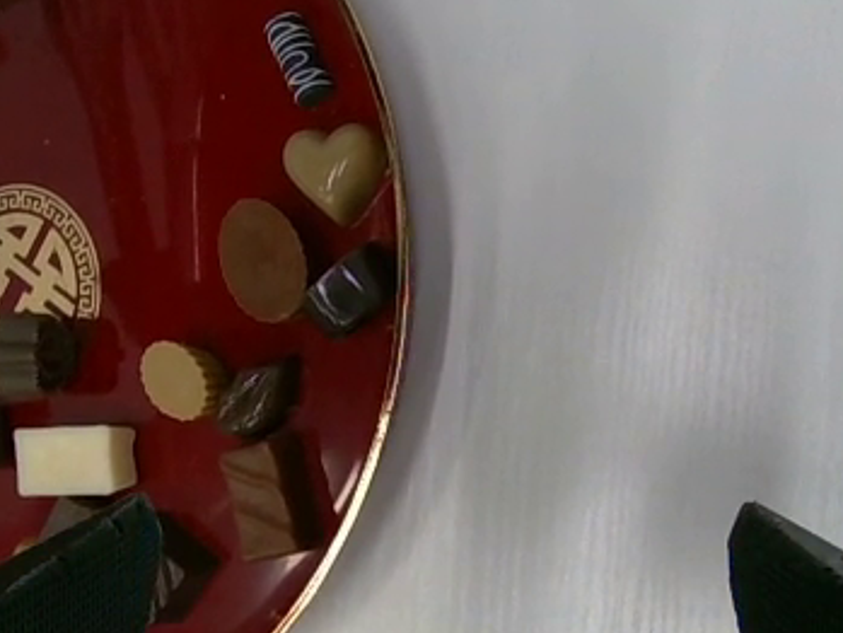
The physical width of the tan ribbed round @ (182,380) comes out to 2.6 cm.
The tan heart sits 26.1 cm from the camera.
